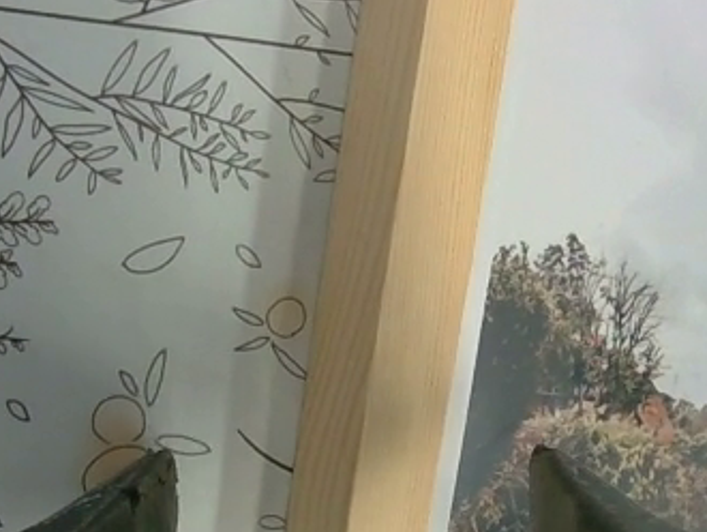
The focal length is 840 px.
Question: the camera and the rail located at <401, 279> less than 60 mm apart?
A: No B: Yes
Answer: A

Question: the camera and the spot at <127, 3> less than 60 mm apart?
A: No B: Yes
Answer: A

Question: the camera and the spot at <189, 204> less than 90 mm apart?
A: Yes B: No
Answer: B

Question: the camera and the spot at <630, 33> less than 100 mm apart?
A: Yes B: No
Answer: B

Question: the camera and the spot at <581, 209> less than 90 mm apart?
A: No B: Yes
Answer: A

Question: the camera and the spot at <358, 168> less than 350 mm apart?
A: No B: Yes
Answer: B

